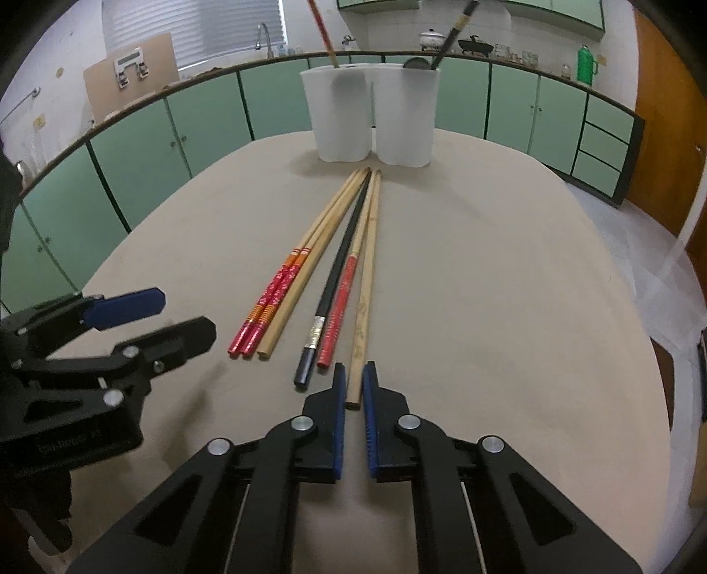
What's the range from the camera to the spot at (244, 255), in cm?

19.4

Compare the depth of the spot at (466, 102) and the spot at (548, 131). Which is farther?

spot at (466, 102)

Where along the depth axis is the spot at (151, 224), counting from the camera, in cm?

26.7

